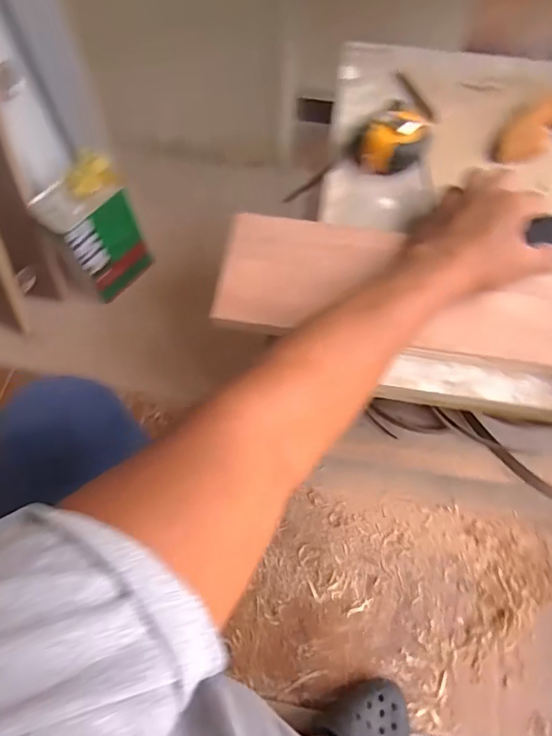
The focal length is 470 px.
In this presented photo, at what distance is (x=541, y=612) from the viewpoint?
0.77 metres

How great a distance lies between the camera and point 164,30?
1104 millimetres

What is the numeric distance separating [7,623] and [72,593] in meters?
0.02

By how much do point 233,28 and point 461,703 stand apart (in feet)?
4.51

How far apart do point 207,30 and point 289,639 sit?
1.27m

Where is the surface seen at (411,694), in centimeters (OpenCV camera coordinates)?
(21.0, 50.7, 72.9)

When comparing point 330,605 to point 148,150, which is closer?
point 330,605

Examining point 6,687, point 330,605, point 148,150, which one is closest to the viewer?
point 6,687

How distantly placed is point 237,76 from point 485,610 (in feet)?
4.00

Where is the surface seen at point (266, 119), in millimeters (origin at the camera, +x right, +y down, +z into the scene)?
(-23, -600, 1132)

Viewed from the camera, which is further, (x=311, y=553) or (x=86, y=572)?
(x=311, y=553)

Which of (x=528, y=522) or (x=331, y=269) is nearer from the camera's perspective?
(x=331, y=269)

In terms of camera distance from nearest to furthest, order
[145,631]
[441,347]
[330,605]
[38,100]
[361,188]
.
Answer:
[145,631] < [441,347] < [361,188] < [330,605] < [38,100]

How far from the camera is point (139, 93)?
3.869 feet

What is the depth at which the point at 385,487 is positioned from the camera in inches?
33.75

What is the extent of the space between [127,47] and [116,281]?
0.59m

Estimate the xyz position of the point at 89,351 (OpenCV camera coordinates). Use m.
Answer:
(-0.427, -0.039, 1.073)

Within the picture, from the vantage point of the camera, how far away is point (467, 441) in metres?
0.65

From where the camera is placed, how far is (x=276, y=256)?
1.526ft

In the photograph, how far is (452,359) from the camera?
0.43 metres

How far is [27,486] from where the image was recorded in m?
0.36

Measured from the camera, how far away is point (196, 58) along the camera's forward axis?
1122 mm

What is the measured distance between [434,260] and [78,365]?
2.992ft
